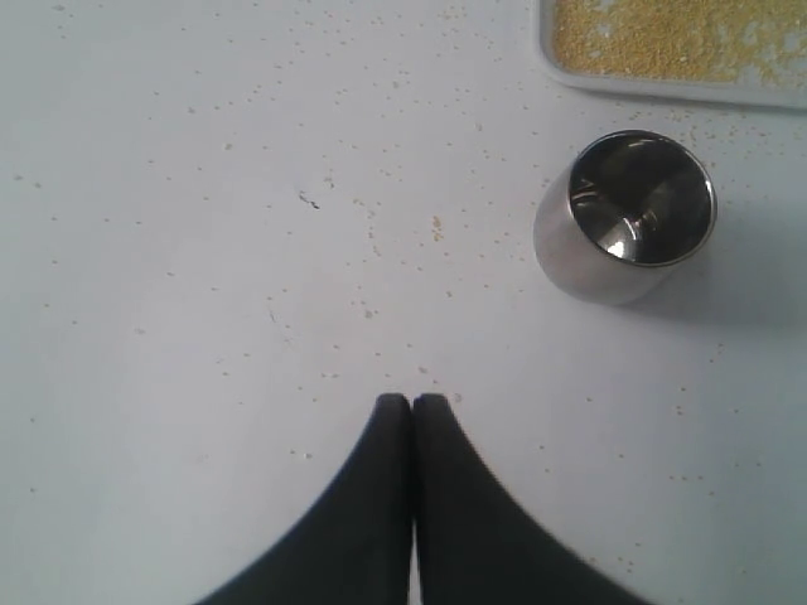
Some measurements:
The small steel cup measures 0.086 meters across.
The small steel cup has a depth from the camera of 0.333 meters.
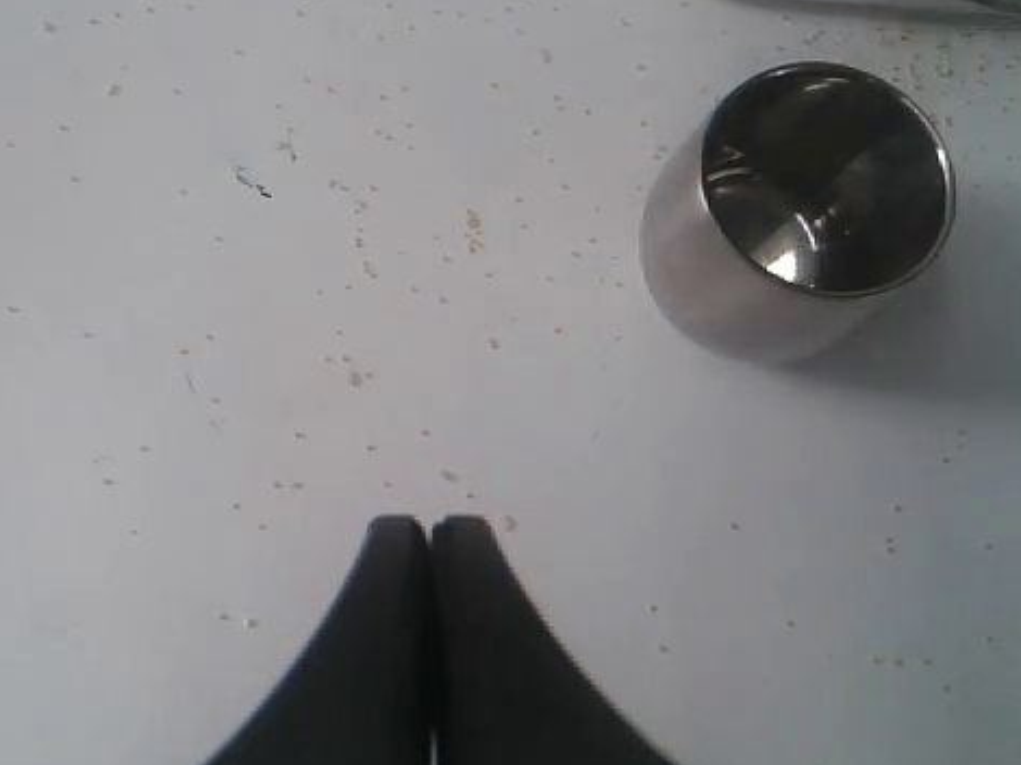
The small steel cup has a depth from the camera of 0.336 meters.
